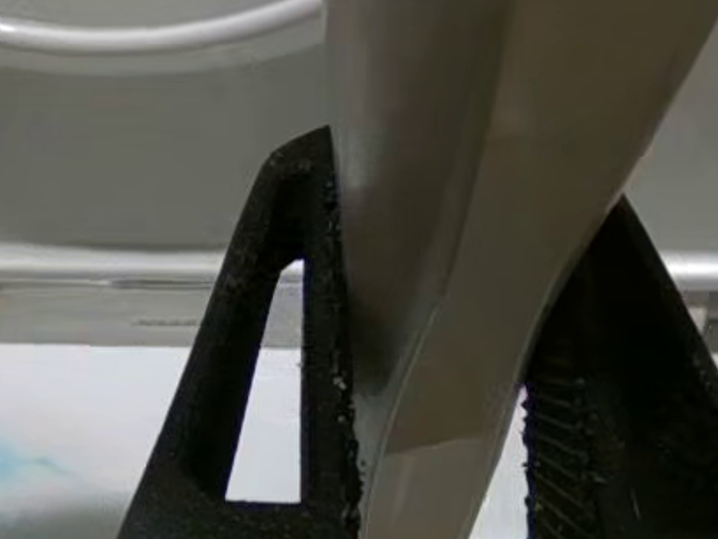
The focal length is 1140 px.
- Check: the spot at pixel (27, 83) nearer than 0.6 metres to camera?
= Yep.
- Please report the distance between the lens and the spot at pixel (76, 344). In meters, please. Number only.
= 0.34
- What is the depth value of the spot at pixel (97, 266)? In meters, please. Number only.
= 0.31
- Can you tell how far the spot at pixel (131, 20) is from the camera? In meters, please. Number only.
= 0.27
